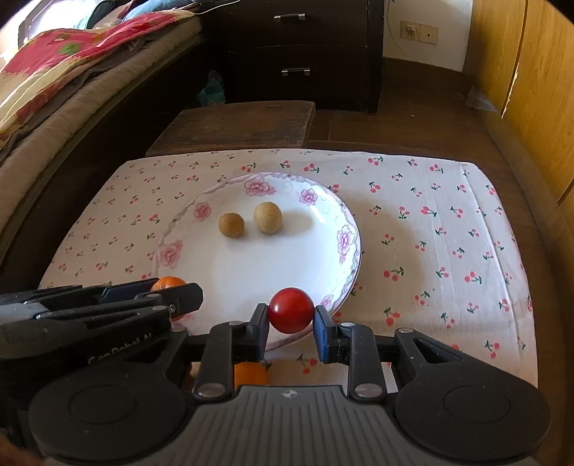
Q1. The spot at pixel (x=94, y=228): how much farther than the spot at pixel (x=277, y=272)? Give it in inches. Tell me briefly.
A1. Looks like 2.7 inches.

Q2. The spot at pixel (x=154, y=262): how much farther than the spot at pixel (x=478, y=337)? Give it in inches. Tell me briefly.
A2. Looks like 1.8 inches.

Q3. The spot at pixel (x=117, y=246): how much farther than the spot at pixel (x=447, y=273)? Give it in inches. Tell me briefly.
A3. Looks like 2.6 inches.

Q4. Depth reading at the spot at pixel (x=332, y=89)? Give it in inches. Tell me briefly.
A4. About 30.6 inches from the camera.

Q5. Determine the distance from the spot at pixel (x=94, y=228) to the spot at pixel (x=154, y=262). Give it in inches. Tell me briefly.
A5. Around 7.1 inches, point to point.

